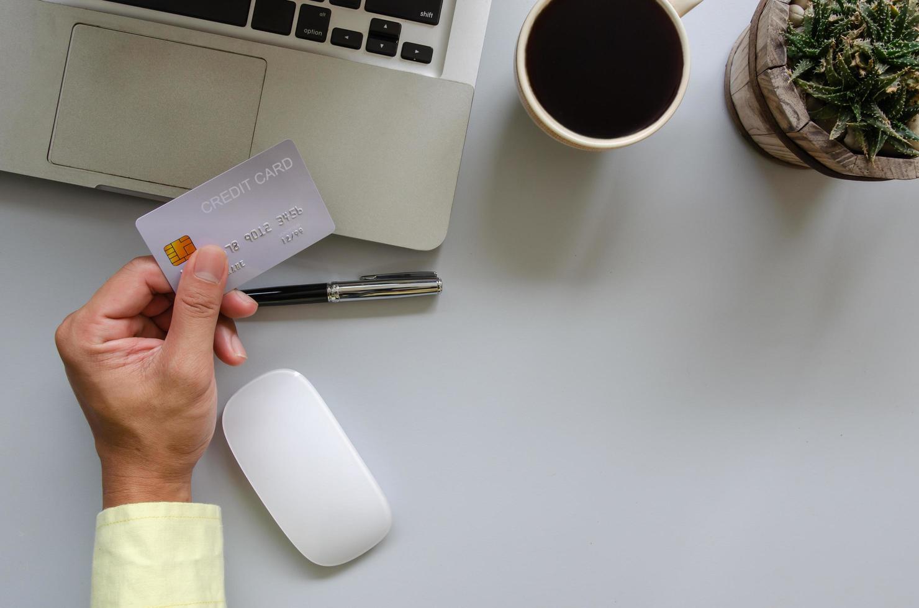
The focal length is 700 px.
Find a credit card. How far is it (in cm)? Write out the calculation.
Position in the image: (241, 217)
Edge pixels: (148, 246), (317, 193)
Span in the image = √((317 - 148)² + (246 - 193)²) = 177 px
True span ≈ 8.8 cm
Depth = focal length × true span / span in the image = 700 × 8.8 / 177 = 34.8 cm
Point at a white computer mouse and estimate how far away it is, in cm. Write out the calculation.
Position in the image: (306, 468)
Edge pixels: (249, 384), (363, 553)
Span in the image = √((363 - 249)² + (553 - 384)²) = 204 px
True span ≈ 10.9 cm
Depth = focal length × true span / span in the image = 700 × 10.9 / 204 = 37.4 cm
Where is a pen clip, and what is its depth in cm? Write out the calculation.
Position in the image: (400, 277)
Edge pixels: (360, 278), (436, 275)
Span in the image = √((436 - 360)² + (278 - 275)²) = 76 px
True span ≈ 4.2 cm
Depth = focal length × true span / span in the image = 700 × 4.2 / 76 = 38.7 cm
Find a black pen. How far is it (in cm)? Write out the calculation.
Position in the image: (351, 290)
Edge pixels: (243, 291), (443, 282)
Span in the image = √((443 - 243)² + (291 - 282)²) = 200 px
True span ≈ 11.0 cm
Depth = focal length × true span / span in the image = 700 × 11.0 / 200 = 38.5 cm
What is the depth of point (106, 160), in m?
0.363
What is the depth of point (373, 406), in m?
0.399
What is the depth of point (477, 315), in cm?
40.0
